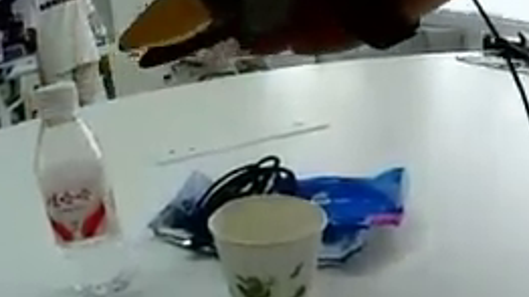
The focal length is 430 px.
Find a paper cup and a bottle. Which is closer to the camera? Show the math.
Paper cup: at (281, 271), depth ≈ 25.5 cm
Bottle: at (79, 205), depth ≈ 29.2 cm
Compare the depths: 25.5 < 29.2
Closer to the camera: paper cup
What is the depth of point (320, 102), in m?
0.851
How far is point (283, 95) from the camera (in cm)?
92.5
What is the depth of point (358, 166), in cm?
53.4
